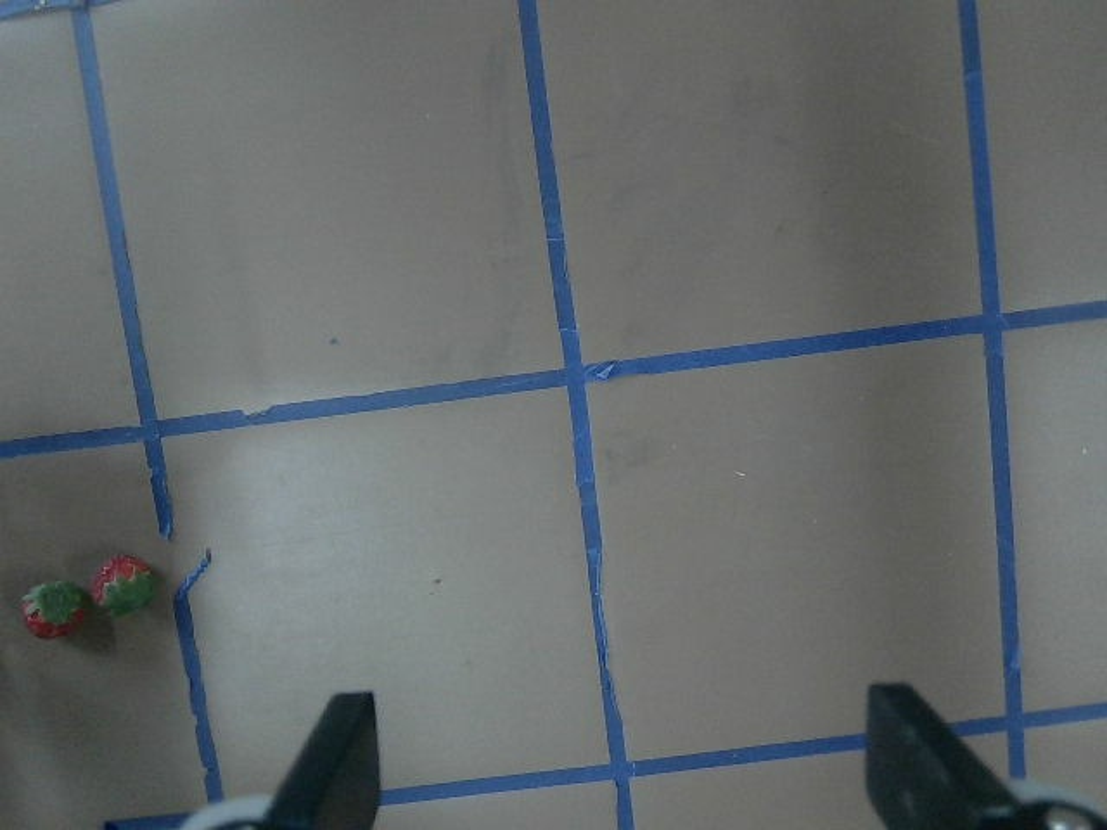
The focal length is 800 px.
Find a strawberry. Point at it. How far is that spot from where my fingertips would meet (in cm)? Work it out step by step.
Where the fingertips would meet: at (617, 706), depth ≈ 16.0 cm
Strawberry: at (56, 606), depth ≈ 44.0 cm
Forward = object depth - fingertip depth = 44.0 - 16.0 = 28.0 cm
Right of the fingertips ≈ -28.7 cm
Down from the fingertips ≈ 4.6 cm
Distance = sqrt(forward^2 + right^2 + down^2) = sqrt(28.0^2 + (-28.7)^2 + 4.6^2) = 40.4 cm
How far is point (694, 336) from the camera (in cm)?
44.8
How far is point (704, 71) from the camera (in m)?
0.431
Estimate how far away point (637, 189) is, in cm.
43.9
